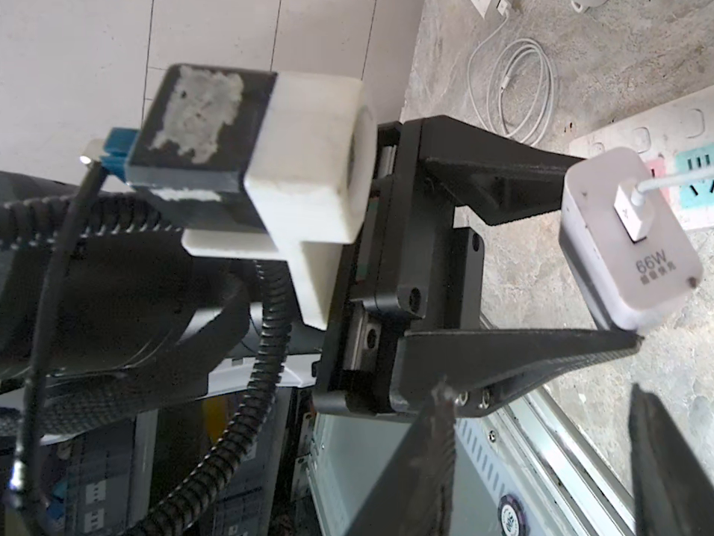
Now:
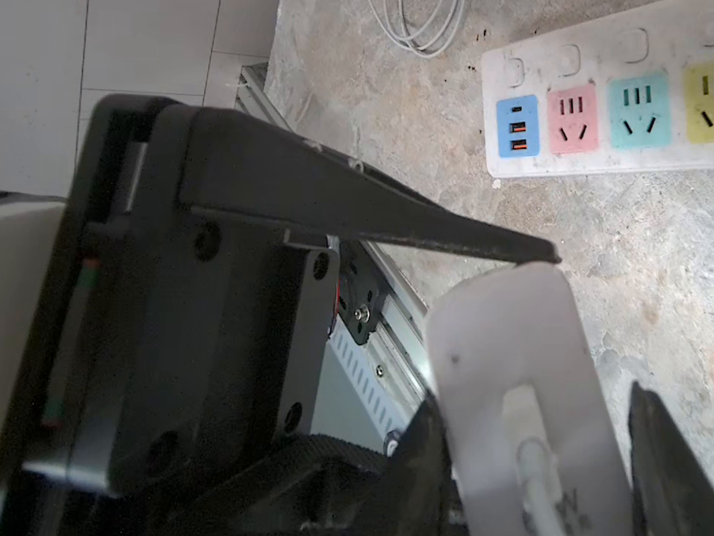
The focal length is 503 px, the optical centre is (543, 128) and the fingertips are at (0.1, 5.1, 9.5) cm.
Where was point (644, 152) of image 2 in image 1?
[709, 209]
